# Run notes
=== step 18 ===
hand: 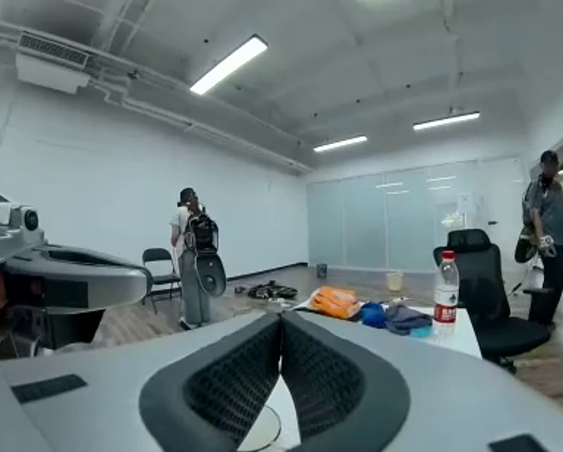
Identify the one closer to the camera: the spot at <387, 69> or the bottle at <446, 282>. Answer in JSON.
{"value": "bottle at <446, 282>"}

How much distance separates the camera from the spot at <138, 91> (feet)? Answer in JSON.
{"value_ft": 8.6}

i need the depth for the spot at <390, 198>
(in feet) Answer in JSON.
{"value_ft": 16.2}

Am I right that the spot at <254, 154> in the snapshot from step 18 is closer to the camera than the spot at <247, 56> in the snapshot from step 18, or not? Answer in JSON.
{"value": false}

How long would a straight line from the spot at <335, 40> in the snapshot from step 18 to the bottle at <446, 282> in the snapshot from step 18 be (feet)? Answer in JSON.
{"value_ft": 11.7}

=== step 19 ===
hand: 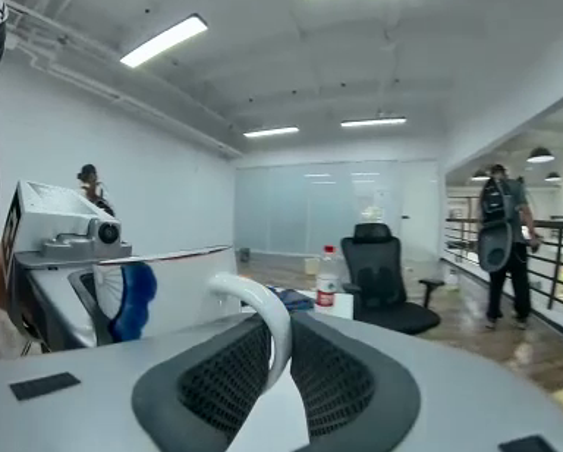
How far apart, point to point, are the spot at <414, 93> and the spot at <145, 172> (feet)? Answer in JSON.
{"value_ft": 18.4}

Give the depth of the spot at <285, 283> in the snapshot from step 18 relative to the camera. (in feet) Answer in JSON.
{"value_ft": 14.3}

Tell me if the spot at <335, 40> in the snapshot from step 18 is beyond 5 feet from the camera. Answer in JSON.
{"value": true}

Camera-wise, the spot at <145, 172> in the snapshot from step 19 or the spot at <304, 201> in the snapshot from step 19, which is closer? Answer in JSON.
{"value": "spot at <145, 172> in the snapshot from step 19"}

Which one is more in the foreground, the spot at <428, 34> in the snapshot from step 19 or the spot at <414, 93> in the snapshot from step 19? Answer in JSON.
{"value": "spot at <428, 34> in the snapshot from step 19"}

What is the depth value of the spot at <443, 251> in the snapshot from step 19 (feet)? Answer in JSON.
{"value_ft": 14.7}

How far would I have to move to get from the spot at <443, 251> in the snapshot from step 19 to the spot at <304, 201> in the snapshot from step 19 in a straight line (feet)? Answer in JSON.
{"value_ft": 11.7}

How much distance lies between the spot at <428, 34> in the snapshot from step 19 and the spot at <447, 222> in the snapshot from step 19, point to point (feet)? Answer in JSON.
{"value_ft": 13.2}

